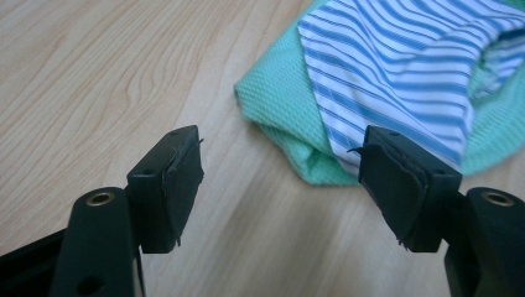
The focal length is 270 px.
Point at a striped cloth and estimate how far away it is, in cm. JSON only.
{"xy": [394, 51], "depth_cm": 15.5}
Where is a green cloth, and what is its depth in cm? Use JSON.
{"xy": [276, 99], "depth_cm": 13.5}
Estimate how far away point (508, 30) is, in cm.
15.1
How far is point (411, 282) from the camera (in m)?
0.113
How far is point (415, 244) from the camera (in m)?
0.074
